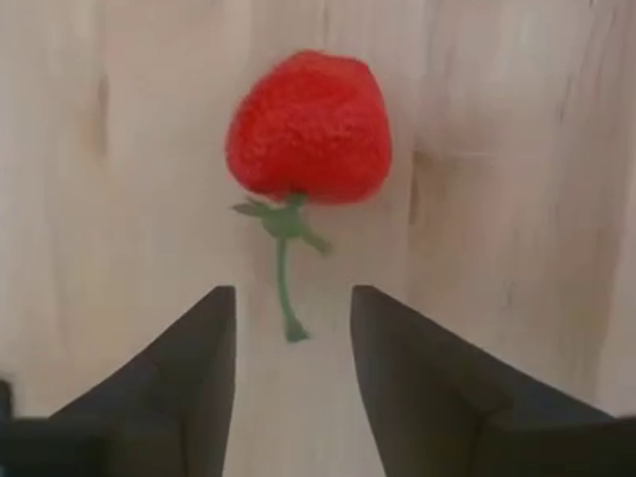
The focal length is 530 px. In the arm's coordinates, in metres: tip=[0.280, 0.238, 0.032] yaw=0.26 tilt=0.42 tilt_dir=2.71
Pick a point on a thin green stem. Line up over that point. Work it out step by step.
Thin green stem: at (283, 269)
Where the gripper would land: (338, 265)
Error right in the picture ≈ -0.016 m
Error up in the picture ≈ -0.003 m
Picture right, in the arm's axes = (cos(yaw), sin(yaw)) = (cos(0.26), sin(0.26)) = (0.966, 0.257)
Picture up, in the arm's axes = (-sin(yaw), cos(yaw)) = (-0.257, 0.966)
Move = error right · picture right + error up · picture up = -0.016 · (0.966, 0.257) + (-0.003) · (-0.257, 0.966) = (-0.015, -0.007) m
Goal = tip + move = (0.280, 0.238) + (-0.015, -0.007) = (0.265, 0.231) m
Length of the move = √((-0.015)² + (-0.007)²) = 0.017 m
Lined up before moving (within 0.02 m)? 0.017 < 0.02, so yes
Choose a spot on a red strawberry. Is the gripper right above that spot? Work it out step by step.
Red strawberry: at (310, 129)
Where the gripper would land: (338, 265)
Error right in the picture ≈ -0.002 m
Error up in the picture ≈ 0.036 m
Picture right, in the arm's axes = (cos(yaw), sin(yaw)) = (cos(0.26), sin(0.26)) = (0.966, 0.257)
Picture up, in the arm's axes = (-sin(yaw), cos(yaw)) = (-0.257, 0.966)
Move = error right · picture right + error up · picture up = -0.002 · (0.966, 0.257) + 0.036 · (-0.257, 0.966) = (-0.011, 0.034) m
Goal = tip + move = (0.280, 0.238) + (-0.011, 0.034) = (0.269, 0.272) m
Length of the move = √((-0.011)² + 0.034²) = 0.036 m
Lined up (within 0.02 m)? 0.036 ≥ 0.02, so no
